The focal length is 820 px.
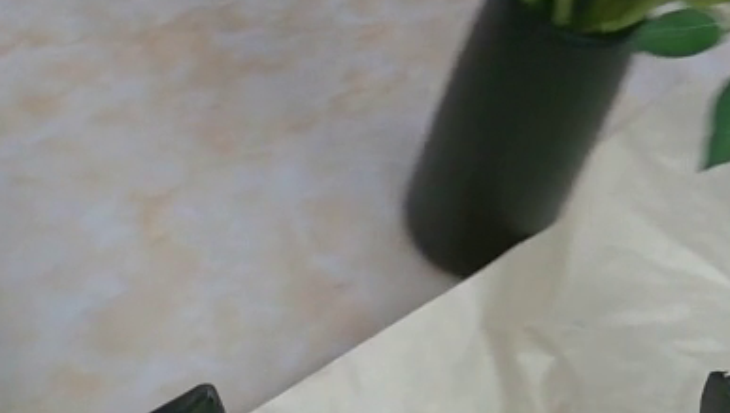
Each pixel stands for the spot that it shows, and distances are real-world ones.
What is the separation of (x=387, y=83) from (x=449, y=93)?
17.3 centimetres

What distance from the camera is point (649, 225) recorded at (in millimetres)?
555

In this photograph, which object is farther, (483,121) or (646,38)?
(483,121)

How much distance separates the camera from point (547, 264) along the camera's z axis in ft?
1.657

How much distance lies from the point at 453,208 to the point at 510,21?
13.5cm

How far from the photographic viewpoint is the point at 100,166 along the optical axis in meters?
0.536

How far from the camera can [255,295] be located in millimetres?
500

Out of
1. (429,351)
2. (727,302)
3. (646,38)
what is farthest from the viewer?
(727,302)

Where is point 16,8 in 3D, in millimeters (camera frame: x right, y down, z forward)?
(-229, -130, 594)

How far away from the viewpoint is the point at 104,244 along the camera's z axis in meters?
0.508

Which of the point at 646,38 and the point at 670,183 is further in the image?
the point at 670,183

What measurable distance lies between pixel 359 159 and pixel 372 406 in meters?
0.188

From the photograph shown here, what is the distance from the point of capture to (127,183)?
1.745 feet

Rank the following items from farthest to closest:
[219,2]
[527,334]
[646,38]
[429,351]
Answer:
[219,2]
[527,334]
[429,351]
[646,38]

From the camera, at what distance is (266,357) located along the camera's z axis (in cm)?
47.9

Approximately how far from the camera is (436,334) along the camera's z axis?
44.0cm

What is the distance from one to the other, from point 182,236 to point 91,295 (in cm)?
6.2

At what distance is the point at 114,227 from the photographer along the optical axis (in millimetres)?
515

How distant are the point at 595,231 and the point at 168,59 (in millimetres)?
312

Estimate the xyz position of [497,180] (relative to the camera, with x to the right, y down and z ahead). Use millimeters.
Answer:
(71, -14, 430)

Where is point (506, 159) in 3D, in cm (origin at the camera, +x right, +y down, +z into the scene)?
(7.3, -2.4, 41.6)

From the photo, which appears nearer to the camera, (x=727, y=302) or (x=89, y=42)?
(x=727, y=302)

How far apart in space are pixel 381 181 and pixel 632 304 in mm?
186
